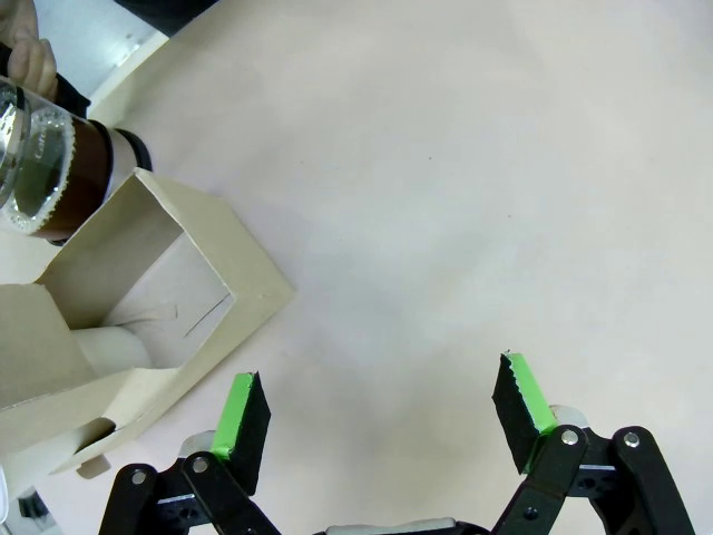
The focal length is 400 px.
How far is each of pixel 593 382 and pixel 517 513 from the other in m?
0.191

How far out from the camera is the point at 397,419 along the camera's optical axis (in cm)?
23.6

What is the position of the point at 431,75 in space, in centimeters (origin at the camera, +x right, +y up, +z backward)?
(5.0, 13.1, -24.2)

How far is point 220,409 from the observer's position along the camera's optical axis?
0.835ft

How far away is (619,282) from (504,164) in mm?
106

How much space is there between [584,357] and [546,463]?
17.1cm

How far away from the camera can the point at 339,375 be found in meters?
0.243

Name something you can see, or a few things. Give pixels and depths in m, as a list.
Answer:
- cardboard box (224, 280): 0.165 m
- drink (88, 184): 0.214 m

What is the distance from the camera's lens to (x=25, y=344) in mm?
135

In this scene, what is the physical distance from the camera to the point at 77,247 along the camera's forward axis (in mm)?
183

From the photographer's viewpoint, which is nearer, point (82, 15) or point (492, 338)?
point (492, 338)

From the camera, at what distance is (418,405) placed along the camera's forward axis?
23.5 cm

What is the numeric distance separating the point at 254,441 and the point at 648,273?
24.8 cm

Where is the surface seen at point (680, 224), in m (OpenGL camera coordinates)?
(0.221, 0.033, -0.211)

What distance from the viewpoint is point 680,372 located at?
0.207m

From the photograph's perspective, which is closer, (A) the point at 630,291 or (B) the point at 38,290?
(B) the point at 38,290

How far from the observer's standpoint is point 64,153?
0.190 meters
